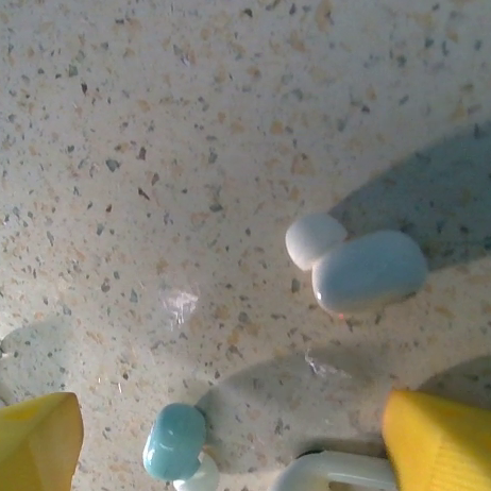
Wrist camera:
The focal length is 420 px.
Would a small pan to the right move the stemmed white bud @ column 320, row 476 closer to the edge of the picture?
No.
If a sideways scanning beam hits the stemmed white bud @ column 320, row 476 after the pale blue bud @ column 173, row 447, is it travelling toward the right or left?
Right.
